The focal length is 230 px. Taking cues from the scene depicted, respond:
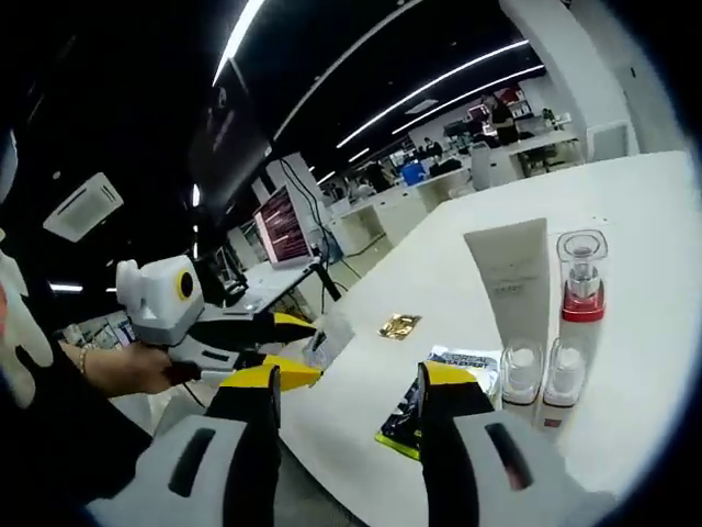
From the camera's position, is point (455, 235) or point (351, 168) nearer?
point (455, 235)

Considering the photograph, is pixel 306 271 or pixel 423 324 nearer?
pixel 423 324

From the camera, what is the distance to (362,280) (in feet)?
2.421

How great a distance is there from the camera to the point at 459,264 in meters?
0.500

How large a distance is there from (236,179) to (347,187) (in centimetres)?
464.0

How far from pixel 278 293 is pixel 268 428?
55.5 cm

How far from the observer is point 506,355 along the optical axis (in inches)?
4.58

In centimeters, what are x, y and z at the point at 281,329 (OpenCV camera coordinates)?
(-7.0, 6.8, 23.0)

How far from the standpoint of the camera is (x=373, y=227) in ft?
13.554

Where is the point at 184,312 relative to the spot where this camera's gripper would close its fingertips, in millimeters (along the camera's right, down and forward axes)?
(-156, -13, 38)

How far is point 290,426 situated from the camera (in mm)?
299

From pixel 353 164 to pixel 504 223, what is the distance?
16.559ft

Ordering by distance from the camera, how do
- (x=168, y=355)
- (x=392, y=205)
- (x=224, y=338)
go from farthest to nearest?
(x=392, y=205), (x=224, y=338), (x=168, y=355)

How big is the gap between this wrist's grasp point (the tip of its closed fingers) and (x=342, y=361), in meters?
0.307

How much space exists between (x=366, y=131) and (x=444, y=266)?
17.938ft

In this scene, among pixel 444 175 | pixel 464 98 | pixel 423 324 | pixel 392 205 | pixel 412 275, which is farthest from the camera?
pixel 464 98

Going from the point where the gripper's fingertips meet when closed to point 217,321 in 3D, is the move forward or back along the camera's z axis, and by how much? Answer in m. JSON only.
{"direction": "forward", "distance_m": 0.079}

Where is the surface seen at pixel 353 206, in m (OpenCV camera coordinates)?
(0.101, -0.981, 3.871)

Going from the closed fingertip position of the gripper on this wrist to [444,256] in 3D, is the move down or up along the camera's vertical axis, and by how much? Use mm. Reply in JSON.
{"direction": "up", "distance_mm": 77}

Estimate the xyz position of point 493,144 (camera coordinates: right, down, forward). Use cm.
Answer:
(258.9, -214.5, 313.6)

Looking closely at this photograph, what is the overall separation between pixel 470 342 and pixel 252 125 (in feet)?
2.082

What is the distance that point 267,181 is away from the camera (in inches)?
29.76

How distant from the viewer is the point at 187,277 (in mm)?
173

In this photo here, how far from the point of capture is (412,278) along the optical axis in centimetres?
56.8

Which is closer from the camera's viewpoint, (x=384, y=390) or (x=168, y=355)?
(x=168, y=355)

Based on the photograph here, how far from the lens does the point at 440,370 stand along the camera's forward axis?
9.6cm

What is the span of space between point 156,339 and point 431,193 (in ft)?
9.846
